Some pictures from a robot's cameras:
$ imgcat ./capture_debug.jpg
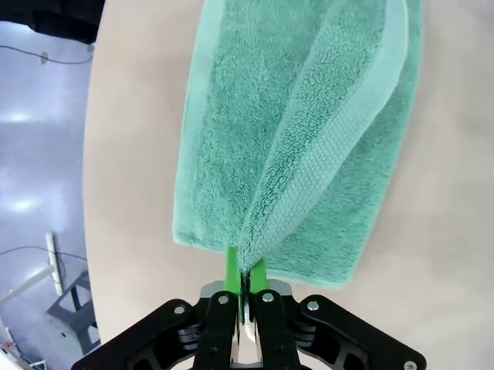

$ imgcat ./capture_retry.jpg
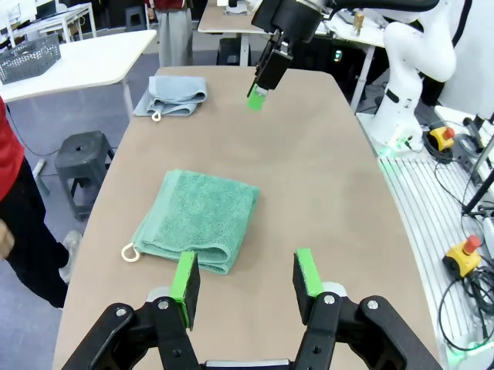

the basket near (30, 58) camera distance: 858mm.
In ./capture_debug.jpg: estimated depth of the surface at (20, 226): 1616mm.
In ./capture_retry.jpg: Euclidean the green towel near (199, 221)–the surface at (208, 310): 155mm.
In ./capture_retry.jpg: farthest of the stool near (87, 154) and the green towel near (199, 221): The stool.
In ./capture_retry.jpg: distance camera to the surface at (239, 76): 835mm.
